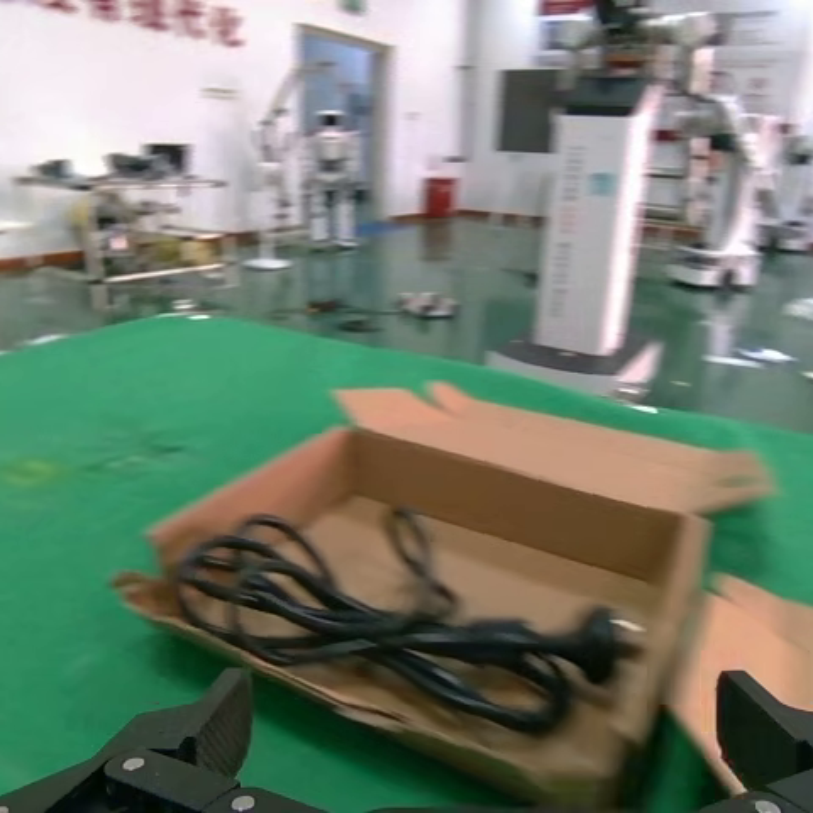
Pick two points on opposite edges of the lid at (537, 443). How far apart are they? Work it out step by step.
True span ≈ 30.8 cm
Edges: (338, 398), (764, 495)
Apparent span = sqrt((764 - 338)^2 + (495 - 398)^2) = 437 px
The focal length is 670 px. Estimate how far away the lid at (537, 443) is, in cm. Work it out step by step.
Distance = focal length * true span / apparent span = 670 * 30.8 / 437 = 47.2 cm
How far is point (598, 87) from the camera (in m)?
2.310
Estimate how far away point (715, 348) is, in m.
3.713
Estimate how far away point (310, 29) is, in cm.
569.4
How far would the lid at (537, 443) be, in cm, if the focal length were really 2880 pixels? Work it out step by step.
Distance = focal length * true span / apparent span = 2880 * 30.8 / 437 = 203.0 cm
